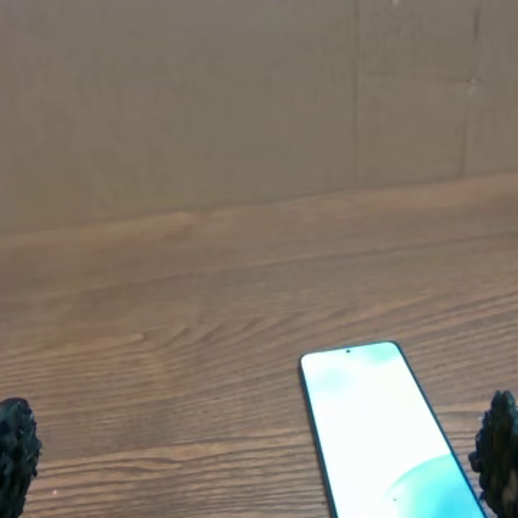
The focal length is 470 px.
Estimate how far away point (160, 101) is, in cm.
56.2
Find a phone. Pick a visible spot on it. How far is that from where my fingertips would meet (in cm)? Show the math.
Where the fingertips would meet: pixel (261, 425), depth ≈ 9.5 cm
Phone: pixel (394, 475), depth ≈ 25.7 cm
Forward = object depth - fingertip depth = 25.7 - 9.5 = 16.2 cm
Right of the fingertips ≈ 7.2 cm
Down from the fingertips ≈ 8.5 cm
Distance = sqrt(forward^2 + right^2 + down^2) = sqrt(16.2^2 + 7.2^2 + 8.5^2) = 19.7 cm
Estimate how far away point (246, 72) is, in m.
0.56
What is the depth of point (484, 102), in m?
0.59
